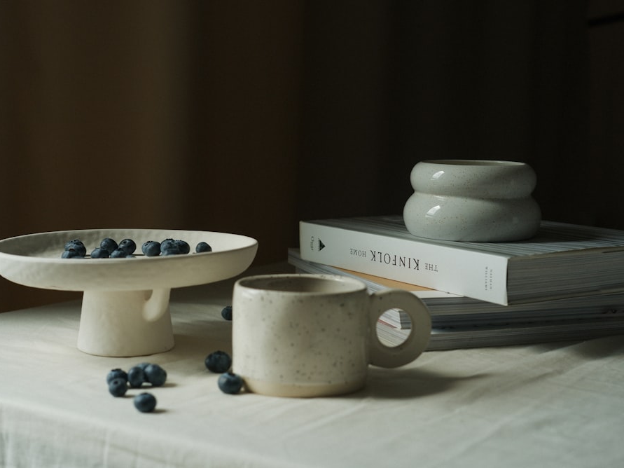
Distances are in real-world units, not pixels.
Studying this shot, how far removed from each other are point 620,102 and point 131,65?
3.60 ft

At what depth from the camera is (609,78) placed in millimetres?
1794

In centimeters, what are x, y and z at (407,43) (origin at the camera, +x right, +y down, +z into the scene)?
(21, -42, 171)

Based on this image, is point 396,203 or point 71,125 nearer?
point 71,125

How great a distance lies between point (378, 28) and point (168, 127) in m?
0.54

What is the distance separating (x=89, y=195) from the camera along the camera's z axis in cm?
128

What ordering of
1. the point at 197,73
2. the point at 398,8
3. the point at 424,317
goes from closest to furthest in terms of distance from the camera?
1. the point at 424,317
2. the point at 197,73
3. the point at 398,8

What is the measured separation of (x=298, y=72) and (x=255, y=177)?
271mm

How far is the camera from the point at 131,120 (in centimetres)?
133

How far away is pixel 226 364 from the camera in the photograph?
0.69m

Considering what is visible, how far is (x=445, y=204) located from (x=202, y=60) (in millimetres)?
739

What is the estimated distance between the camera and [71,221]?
4.11 feet

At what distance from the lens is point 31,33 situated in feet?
3.86

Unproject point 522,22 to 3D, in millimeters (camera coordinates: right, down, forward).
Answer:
(468, -471, 1746)

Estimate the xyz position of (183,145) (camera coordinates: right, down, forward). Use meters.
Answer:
(-0.24, -0.16, 1.42)

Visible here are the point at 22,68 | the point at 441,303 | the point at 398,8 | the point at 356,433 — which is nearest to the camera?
the point at 356,433

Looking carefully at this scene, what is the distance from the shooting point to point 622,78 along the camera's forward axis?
5.82 feet

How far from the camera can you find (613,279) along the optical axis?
2.73ft

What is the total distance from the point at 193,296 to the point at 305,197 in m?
0.67

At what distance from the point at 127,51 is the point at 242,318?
0.84 meters

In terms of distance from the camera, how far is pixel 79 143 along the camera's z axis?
1253mm

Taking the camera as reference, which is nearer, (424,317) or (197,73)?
(424,317)

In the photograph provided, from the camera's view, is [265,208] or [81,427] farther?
[265,208]
